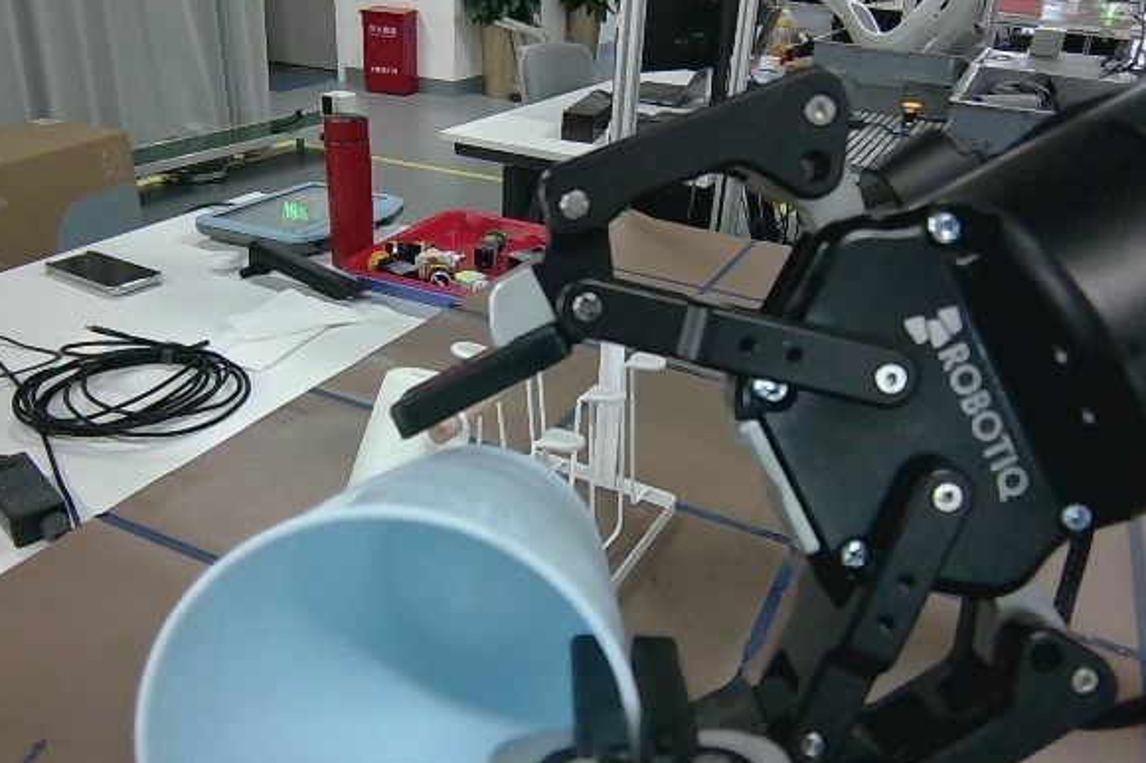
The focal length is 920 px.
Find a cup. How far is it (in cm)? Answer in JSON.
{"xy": [388, 635], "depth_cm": 20.4}
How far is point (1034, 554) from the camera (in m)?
0.179
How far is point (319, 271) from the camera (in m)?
1.277
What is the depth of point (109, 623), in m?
0.591
